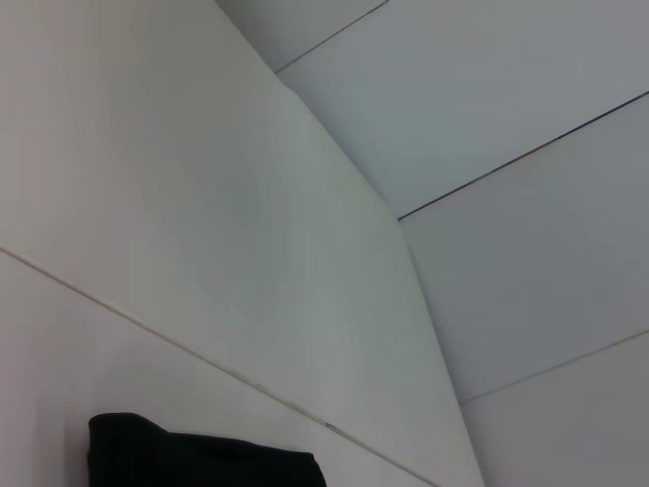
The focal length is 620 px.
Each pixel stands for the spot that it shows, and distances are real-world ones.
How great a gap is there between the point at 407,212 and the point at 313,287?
57.0cm

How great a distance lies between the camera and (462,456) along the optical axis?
876 millimetres

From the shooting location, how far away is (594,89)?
101.3 cm

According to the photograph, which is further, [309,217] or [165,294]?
[309,217]

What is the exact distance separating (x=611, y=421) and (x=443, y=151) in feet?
1.66

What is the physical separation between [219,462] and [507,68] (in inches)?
31.85

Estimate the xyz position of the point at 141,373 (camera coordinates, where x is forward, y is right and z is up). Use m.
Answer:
(0.368, -0.104, -0.075)

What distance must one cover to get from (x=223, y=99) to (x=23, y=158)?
0.35 metres

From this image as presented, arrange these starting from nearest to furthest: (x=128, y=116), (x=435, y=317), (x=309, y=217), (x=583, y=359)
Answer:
(x=128, y=116) < (x=309, y=217) < (x=583, y=359) < (x=435, y=317)

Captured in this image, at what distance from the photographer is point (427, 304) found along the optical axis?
3.624 feet

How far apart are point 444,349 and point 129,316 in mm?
760

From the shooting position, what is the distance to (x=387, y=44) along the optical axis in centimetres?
93.1

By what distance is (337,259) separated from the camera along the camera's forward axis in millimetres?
782

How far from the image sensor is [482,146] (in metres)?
1.09

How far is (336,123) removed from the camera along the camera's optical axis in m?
1.03

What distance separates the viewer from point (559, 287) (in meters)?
0.98

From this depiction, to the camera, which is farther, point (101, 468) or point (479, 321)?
point (479, 321)

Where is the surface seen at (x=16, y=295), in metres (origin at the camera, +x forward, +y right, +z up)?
(0.313, -0.151, -0.024)

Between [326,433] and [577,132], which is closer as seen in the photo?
[326,433]

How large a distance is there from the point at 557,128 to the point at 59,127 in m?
0.89

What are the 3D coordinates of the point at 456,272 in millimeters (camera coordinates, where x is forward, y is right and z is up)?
(1099, 248, -45)

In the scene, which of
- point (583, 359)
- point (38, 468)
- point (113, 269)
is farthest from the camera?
point (583, 359)

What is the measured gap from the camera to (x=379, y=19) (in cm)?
90.1
